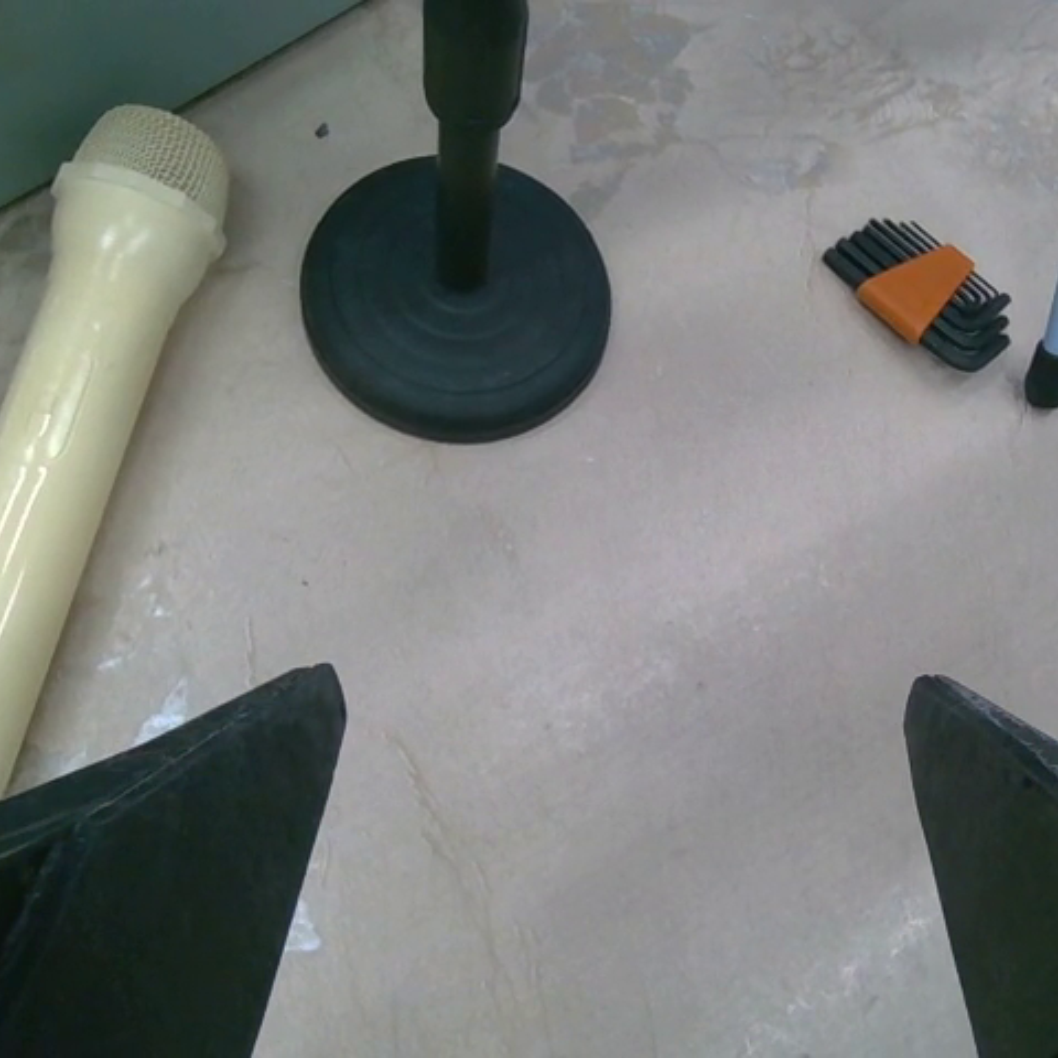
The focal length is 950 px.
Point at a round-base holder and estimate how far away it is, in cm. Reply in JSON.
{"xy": [459, 364], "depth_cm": 32.5}
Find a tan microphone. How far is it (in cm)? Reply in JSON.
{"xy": [139, 188], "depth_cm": 28.7}
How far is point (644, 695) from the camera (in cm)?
32.6
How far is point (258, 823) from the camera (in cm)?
11.7
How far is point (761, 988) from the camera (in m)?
0.310
